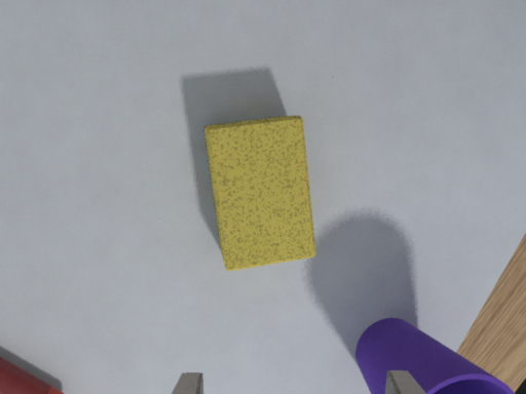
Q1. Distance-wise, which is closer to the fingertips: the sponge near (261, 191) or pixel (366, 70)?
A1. the sponge near (261, 191)

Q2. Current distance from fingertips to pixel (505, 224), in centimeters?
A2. around 30.3 centimetres

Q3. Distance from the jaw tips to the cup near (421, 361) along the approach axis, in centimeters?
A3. around 14.2 centimetres

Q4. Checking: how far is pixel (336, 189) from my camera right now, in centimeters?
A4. around 32.5 centimetres

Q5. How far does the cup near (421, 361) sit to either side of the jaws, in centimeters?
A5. right 9.0 centimetres

